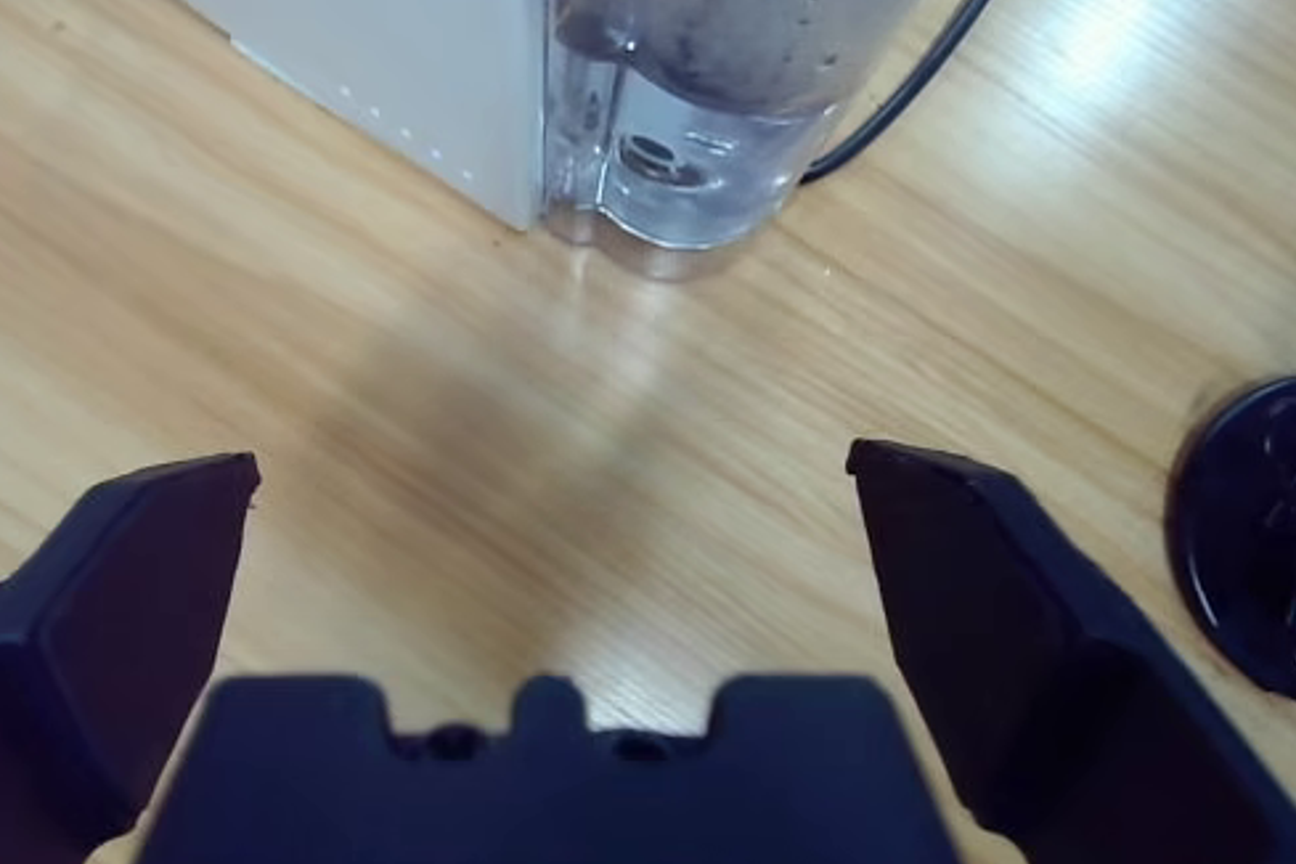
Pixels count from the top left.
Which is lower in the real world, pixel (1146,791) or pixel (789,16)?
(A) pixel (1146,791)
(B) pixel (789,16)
(B)
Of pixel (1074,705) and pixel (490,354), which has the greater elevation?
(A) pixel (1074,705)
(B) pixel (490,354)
(A)
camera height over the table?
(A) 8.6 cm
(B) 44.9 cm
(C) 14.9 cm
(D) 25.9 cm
(D)
